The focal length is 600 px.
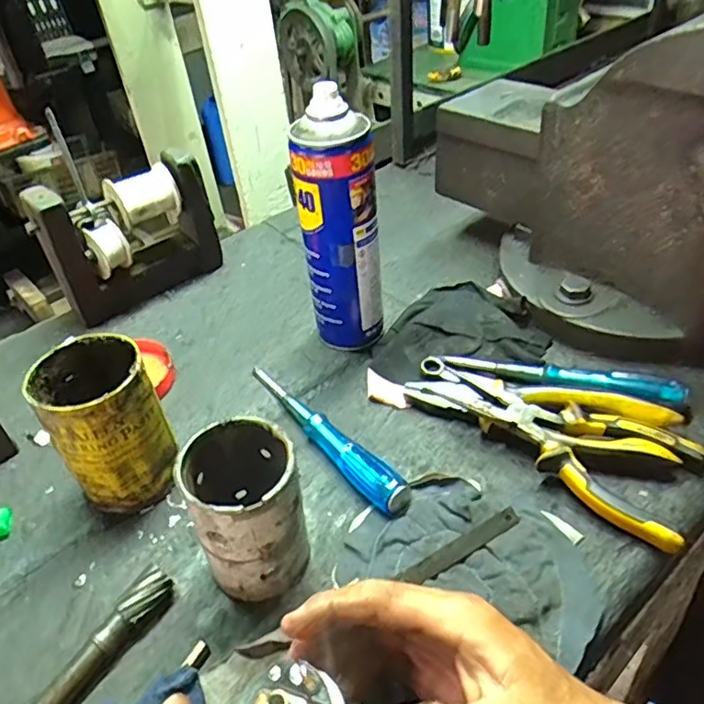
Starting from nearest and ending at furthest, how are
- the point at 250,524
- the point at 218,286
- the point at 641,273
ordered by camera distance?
the point at 250,524 < the point at 641,273 < the point at 218,286

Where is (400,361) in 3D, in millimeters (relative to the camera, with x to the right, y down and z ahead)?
(44, 9, 542)

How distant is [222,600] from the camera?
0.390 m

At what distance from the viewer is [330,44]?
1.006m

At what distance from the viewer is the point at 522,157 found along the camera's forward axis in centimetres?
55.8

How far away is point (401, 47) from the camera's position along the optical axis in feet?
2.511

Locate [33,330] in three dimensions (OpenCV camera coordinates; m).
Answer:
(-0.331, -0.022, 0.619)

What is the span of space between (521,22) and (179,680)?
1.339 m

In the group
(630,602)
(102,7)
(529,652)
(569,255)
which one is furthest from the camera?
(102,7)

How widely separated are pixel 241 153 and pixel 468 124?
0.417 meters

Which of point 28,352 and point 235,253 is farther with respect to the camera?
point 235,253

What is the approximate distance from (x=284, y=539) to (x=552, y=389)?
24.1 centimetres

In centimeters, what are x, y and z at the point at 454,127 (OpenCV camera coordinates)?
(10.6, -23.3, 61.8)

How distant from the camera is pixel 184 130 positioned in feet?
3.788

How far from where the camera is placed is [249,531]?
33.1 cm

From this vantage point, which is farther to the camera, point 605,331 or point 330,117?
point 605,331

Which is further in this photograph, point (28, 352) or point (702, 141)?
point (28, 352)

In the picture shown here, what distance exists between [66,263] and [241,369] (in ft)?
0.667

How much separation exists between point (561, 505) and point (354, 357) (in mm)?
231

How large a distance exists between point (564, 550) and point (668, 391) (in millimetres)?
159

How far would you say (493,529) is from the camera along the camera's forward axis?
0.397 metres

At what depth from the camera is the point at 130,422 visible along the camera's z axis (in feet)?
1.316

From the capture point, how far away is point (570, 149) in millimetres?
502
